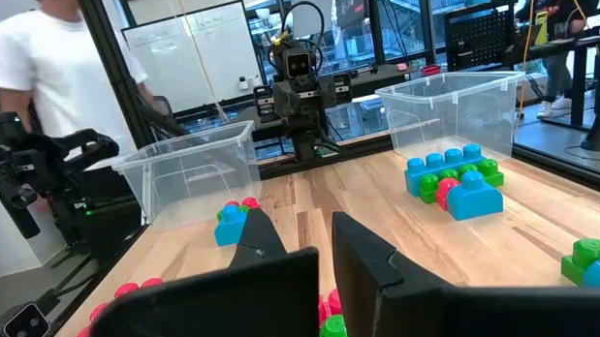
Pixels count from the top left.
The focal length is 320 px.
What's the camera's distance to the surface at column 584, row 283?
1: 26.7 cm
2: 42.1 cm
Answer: 1
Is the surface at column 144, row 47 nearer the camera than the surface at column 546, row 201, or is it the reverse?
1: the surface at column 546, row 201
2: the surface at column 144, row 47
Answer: 1
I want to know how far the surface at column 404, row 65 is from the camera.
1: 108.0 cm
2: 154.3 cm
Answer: 1
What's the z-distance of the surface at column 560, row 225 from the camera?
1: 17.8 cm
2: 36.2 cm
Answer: 2
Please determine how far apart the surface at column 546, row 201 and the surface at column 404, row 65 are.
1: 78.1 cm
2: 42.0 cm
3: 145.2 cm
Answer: 1
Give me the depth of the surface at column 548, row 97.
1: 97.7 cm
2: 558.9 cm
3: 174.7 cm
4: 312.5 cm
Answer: 4
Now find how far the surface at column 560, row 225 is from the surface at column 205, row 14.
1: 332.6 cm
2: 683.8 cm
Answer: 1
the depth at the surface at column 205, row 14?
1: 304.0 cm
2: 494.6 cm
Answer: 1
